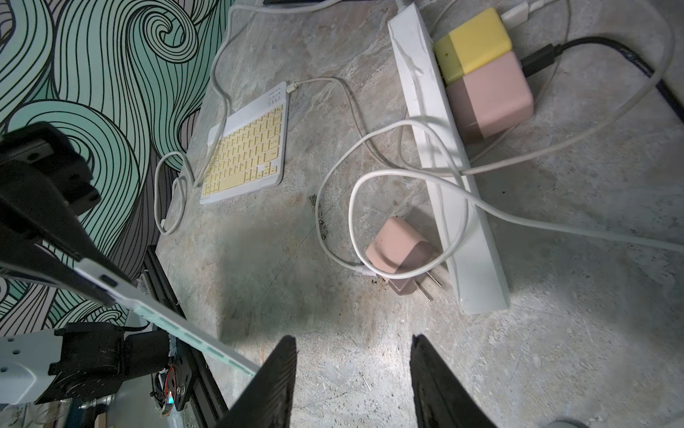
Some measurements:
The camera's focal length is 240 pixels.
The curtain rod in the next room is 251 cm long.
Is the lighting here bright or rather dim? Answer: Rather dim, with soft shadows
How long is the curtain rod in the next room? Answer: 251 cm
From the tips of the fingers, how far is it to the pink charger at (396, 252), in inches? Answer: Roughly 3.8 inches.
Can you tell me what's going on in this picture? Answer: A gripper hovers over a mottled grey surface holding a white power strip, plug-in adapters, tangled cables and a small keyboard, with other robot-like hardware at the left.
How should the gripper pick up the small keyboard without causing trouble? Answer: Grip it gently by its edges, avoiding the keys and taking care not to tug the nearby cables.
